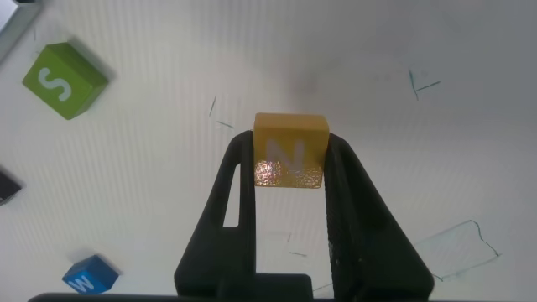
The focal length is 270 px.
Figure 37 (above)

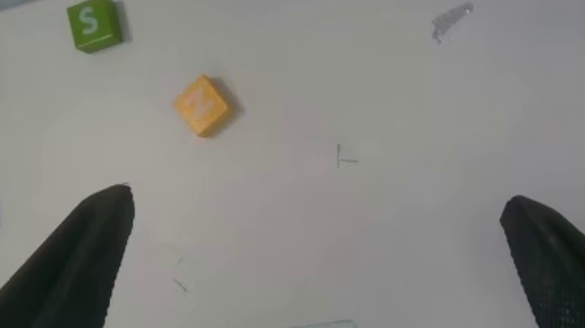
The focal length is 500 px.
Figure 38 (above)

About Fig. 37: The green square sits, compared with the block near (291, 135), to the left in the photo.
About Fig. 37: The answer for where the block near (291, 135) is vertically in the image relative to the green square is down.
